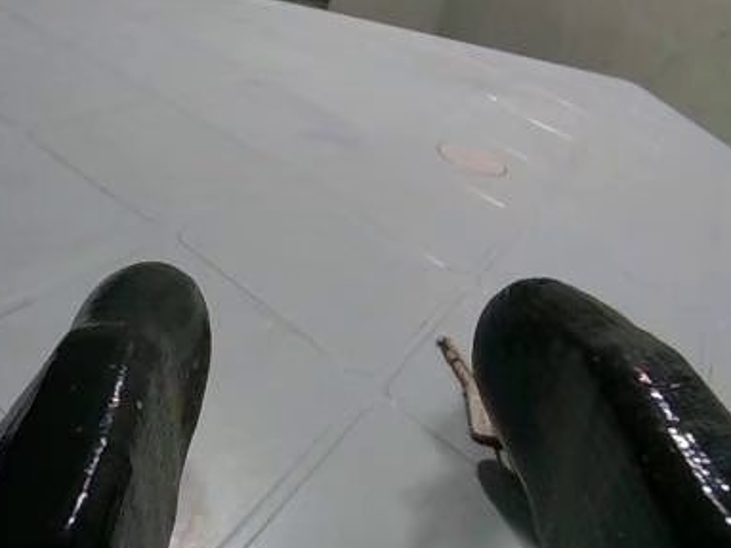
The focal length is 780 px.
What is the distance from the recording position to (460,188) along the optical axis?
1.578ft

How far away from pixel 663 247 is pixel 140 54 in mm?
372

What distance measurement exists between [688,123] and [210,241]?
26.81 inches

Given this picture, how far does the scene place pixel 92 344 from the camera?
74mm

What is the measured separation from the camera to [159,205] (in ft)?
1.129

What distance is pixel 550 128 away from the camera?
673mm

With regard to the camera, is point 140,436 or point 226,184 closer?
point 140,436

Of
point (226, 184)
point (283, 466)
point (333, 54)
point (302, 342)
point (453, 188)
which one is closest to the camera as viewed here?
point (283, 466)

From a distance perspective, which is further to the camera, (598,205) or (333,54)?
(333,54)

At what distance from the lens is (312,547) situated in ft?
0.680

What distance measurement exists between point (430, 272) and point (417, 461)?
13.2 cm

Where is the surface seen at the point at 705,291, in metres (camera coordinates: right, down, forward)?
(0.188, 0.009, 0.451)

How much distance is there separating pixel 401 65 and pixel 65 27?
12.52 inches

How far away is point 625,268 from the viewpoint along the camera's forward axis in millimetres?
444

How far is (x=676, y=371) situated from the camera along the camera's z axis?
0.253 ft

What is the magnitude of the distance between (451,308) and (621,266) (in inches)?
5.78

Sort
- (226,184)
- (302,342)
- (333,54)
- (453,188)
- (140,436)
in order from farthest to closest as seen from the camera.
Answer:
(333,54)
(453,188)
(226,184)
(302,342)
(140,436)

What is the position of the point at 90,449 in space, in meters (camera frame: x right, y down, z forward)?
(-0.022, 0.014, 0.061)

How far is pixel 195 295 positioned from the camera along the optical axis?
102 millimetres

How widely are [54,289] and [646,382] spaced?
0.235 metres

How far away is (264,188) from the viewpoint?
15.56 inches

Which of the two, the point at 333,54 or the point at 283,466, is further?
the point at 333,54

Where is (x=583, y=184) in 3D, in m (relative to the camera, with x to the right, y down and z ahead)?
(0.153, -0.064, 0.561)
